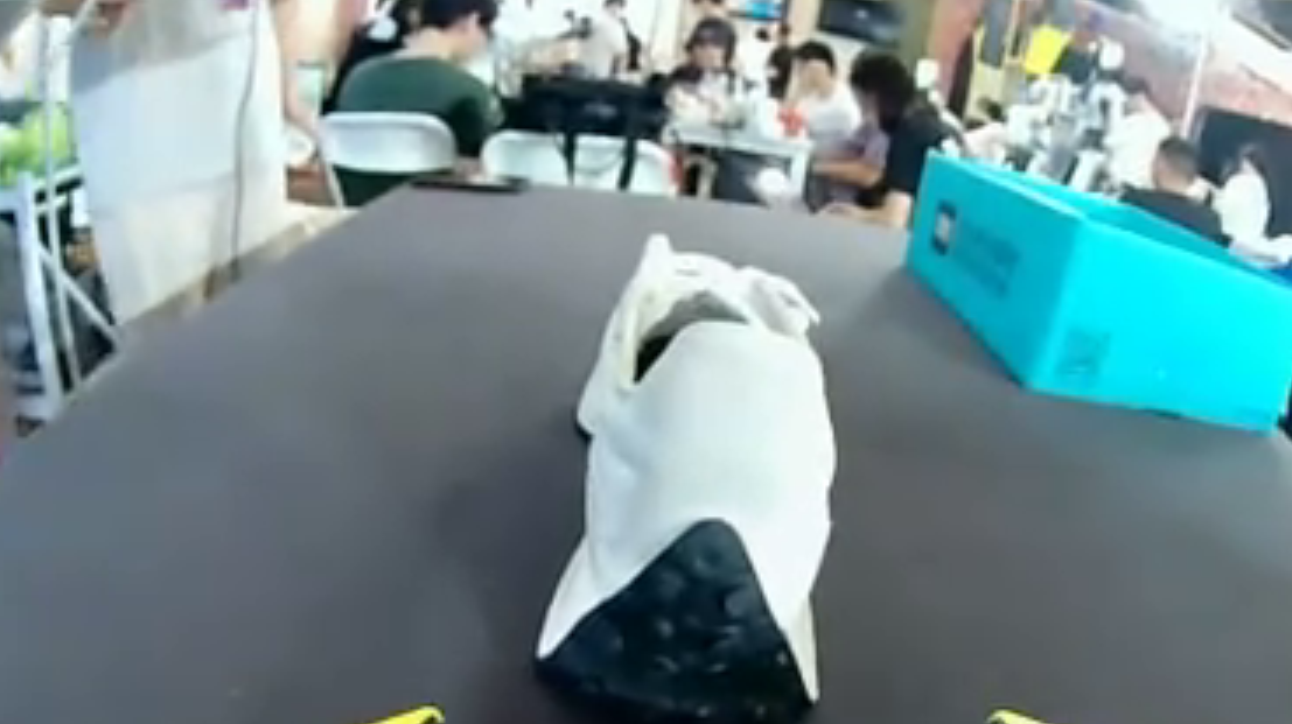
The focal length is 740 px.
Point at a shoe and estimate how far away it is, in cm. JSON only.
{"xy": [688, 477], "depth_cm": 19.6}
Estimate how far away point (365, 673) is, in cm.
21.6
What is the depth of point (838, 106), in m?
2.781
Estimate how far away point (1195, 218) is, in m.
2.155
